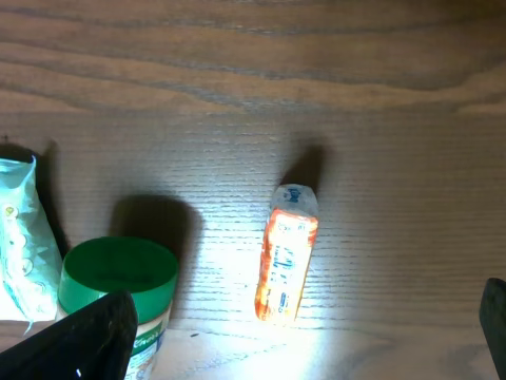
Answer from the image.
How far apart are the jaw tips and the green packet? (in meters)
0.225 metres
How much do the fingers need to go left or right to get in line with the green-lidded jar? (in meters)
0.117 metres left
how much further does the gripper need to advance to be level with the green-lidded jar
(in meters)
0.097 metres
